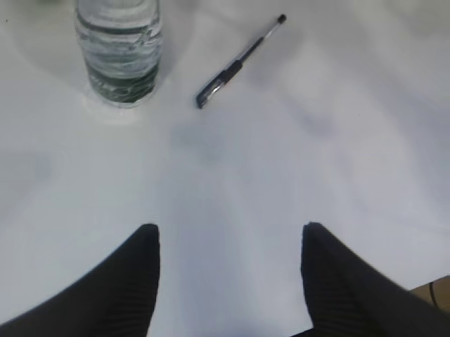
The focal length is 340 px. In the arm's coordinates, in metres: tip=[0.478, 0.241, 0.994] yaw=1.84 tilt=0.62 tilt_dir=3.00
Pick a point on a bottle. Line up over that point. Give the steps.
Bottle: at (117, 31)
Going straight down, the gripper lands at: (163, 233)
Error right in the image ≈ -0.048 m
Error up in the image ≈ 0.127 m
Image right, in the arm's axes = (cos(yaw), sin(yaw)) = (cos(1.84), sin(1.84)) = (-0.266, 0.964)
Image up, in the arm's axes = (-sin(yaw), cos(yaw)) = (-0.964, -0.266)
Move = error right × image right + error up × image up = -0.048 × (-0.266, 0.964) + 0.127 × (-0.964, -0.266) = (-0.110, -0.080) m
Goal = tip + move = (0.478, 0.241) + (-0.110, -0.080) = (0.368, 0.161) m
Length of the move = √((-0.110)² + (-0.080)²) = 0.136 m
Already lined up (within 0.02 m)? 0.136 ≥ 0.02, so no
